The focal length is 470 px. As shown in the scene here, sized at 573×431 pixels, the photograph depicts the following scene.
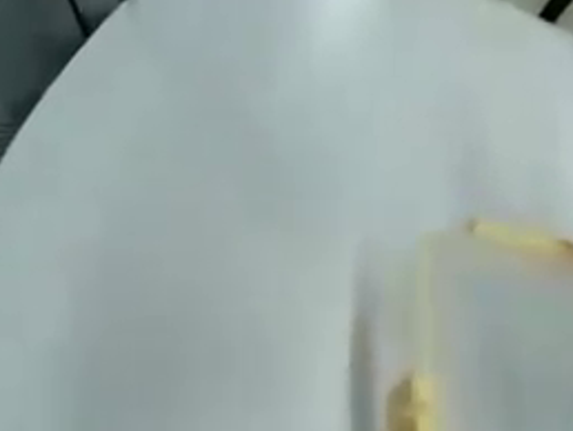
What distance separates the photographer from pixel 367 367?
192 mm

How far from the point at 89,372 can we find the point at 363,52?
0.940 ft

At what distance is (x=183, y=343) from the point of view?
0.617ft

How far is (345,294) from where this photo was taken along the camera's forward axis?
21.3cm

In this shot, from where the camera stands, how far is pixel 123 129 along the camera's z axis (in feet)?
0.84

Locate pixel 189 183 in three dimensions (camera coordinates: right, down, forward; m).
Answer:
(-0.051, -0.017, 0.240)

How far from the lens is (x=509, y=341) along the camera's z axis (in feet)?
0.68

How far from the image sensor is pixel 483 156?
296 mm

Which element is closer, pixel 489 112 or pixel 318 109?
pixel 318 109

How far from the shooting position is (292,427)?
0.563ft

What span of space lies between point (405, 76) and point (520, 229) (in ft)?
0.49

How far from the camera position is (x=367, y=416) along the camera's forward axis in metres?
0.18

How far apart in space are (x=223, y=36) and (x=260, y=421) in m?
0.26

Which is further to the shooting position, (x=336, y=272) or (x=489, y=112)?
(x=489, y=112)

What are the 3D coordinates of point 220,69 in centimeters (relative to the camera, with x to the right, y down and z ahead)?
(-4.9, -9.4, 30.3)

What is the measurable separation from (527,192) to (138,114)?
252 millimetres

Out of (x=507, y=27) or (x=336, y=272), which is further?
(x=507, y=27)

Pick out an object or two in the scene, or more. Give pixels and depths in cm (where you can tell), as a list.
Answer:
- clear plastic food container (520, 405)
- white table (145, 296): 19.9 cm
